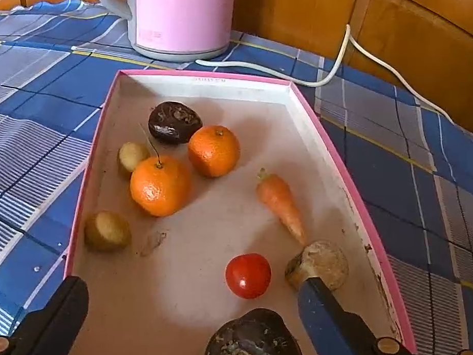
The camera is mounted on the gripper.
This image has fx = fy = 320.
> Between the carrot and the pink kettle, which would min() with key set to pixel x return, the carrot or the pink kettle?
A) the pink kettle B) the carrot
A
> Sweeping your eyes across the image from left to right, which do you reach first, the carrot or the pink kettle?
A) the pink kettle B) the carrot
A
